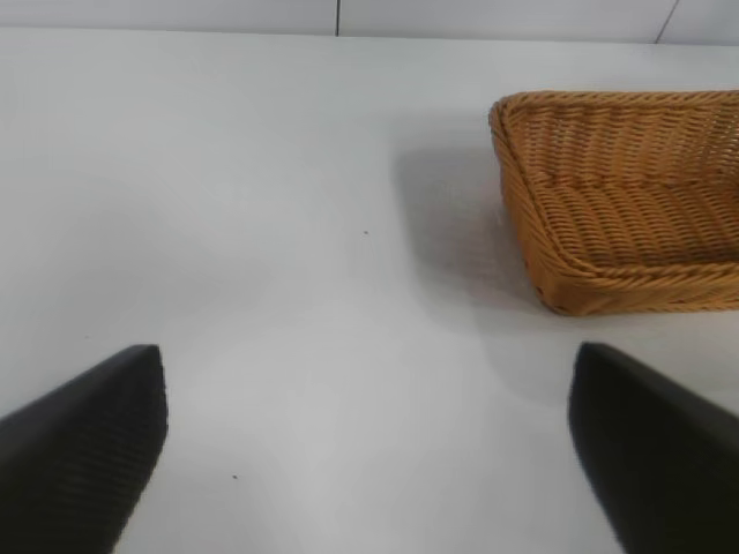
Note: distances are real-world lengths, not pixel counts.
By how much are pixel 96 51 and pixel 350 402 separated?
46.7 centimetres

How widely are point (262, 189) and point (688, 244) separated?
0.360m

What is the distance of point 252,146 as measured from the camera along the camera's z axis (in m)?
0.545

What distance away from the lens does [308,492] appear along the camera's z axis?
0.356 m

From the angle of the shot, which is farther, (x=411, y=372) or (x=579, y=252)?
(x=579, y=252)

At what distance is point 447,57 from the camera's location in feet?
2.190

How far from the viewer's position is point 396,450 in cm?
37.6

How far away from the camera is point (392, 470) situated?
36.8cm

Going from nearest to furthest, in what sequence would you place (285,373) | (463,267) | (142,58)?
(285,373)
(463,267)
(142,58)

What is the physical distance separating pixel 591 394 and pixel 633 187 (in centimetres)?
47.1

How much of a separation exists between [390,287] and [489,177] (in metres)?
0.160

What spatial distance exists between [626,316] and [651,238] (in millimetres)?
83

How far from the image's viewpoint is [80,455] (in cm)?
9.1

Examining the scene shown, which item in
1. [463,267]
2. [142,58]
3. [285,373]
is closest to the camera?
[285,373]

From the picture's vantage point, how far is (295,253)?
47.0 cm

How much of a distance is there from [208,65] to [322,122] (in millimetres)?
147

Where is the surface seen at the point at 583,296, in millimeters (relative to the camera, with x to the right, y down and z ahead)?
(138, 23, 387)

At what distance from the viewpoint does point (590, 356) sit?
114mm

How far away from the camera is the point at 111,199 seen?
489 millimetres

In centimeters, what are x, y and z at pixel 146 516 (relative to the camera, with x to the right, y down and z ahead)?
(-12.8, 14.6, 34.0)

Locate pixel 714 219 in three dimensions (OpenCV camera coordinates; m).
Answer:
(0.296, -0.035, 0.515)

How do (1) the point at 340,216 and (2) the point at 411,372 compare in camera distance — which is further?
(1) the point at 340,216

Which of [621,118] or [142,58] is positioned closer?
[621,118]
